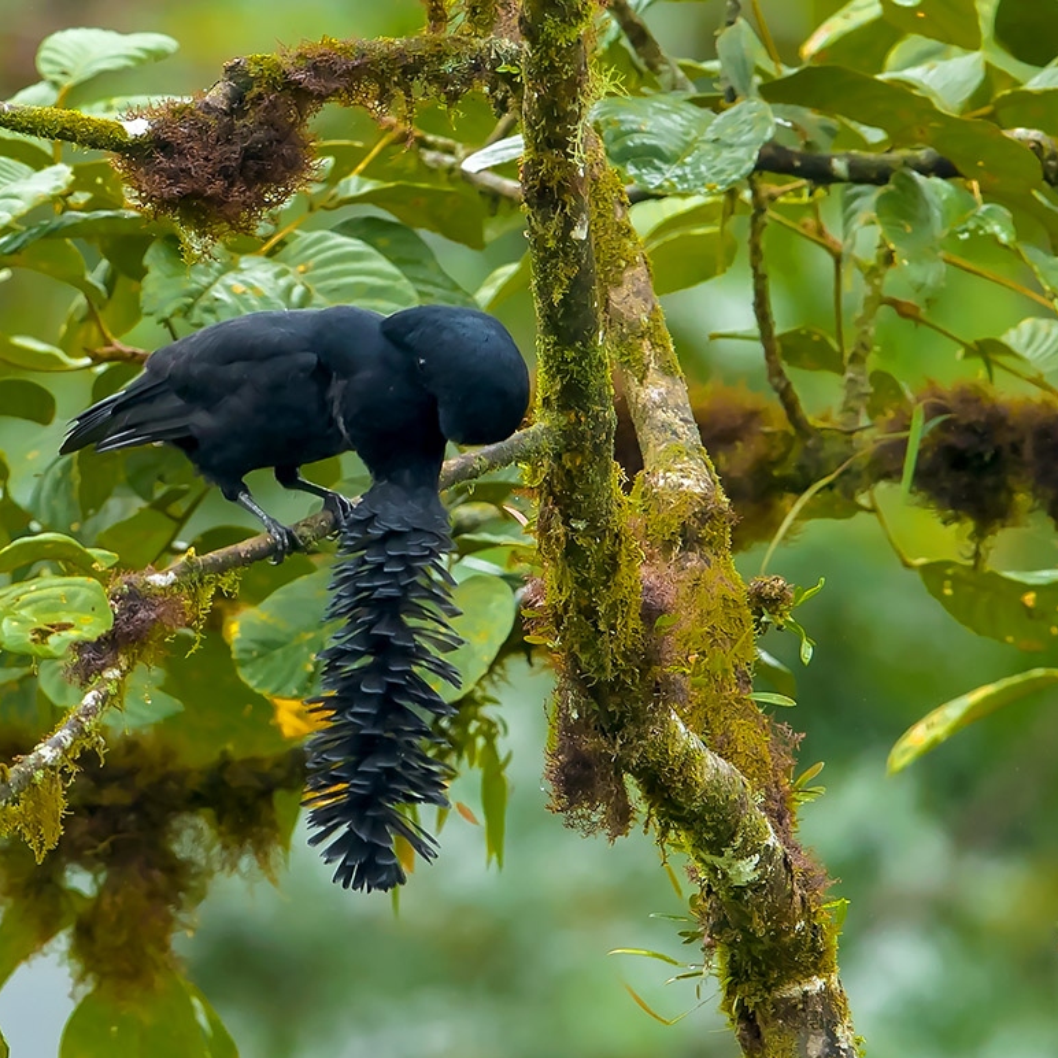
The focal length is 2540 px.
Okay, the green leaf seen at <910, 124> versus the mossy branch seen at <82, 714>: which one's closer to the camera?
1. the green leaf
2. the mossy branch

2. the mossy branch

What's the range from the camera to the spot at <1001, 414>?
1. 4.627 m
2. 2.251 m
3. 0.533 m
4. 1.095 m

2. 2.251 m

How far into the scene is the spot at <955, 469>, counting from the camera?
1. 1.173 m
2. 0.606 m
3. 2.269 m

3. 2.269 m

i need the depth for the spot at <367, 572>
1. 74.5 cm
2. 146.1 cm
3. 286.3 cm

2. 146.1 cm

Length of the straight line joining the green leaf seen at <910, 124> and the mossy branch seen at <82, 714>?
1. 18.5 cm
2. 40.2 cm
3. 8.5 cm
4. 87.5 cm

4. 87.5 cm

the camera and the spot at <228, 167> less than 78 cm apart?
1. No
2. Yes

1. No

